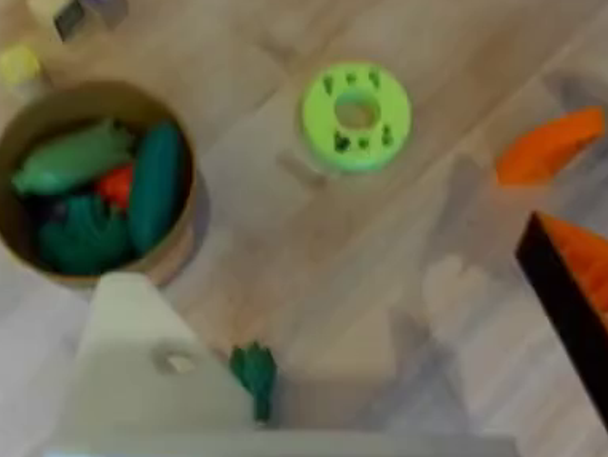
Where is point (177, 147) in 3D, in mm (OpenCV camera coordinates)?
(-86, -55, 388)

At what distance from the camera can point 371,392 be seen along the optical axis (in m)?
0.433

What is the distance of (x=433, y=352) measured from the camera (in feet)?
1.470

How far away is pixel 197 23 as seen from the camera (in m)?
0.534

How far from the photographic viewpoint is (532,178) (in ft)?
1.626

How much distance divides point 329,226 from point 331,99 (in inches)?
4.24

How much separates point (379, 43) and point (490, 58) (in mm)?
101

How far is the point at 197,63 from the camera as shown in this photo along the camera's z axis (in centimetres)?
52.1

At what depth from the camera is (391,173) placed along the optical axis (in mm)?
498

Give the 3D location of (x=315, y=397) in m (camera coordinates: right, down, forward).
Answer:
(0.008, 0.124, 0.428)

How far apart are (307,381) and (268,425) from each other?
0.043m

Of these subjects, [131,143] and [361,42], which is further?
[361,42]

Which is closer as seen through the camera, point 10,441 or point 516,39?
point 10,441

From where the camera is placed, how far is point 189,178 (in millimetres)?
399

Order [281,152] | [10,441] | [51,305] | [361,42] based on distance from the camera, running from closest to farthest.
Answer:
1. [10,441]
2. [51,305]
3. [281,152]
4. [361,42]

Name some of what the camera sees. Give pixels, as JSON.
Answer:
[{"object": "bare white holder", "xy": [149, 379]}]

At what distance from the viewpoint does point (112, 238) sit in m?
0.389

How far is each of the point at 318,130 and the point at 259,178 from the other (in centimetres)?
6.3
